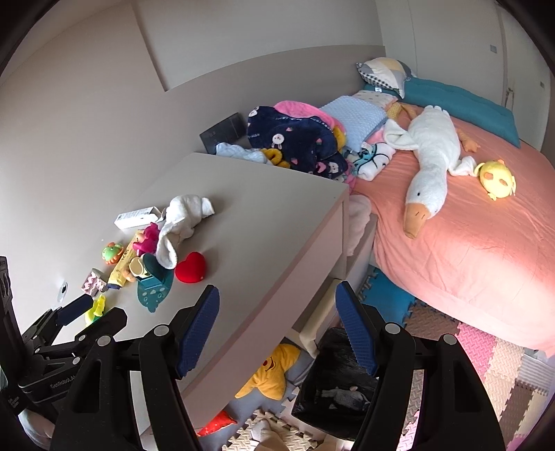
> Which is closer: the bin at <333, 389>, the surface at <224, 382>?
surface at <224, 382>
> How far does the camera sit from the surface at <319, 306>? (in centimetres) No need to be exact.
53
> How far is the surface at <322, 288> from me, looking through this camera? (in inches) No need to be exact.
22
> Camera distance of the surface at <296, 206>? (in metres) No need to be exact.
0.32
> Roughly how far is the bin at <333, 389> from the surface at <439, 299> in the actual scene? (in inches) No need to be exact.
22
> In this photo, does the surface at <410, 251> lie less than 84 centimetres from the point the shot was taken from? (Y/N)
Y
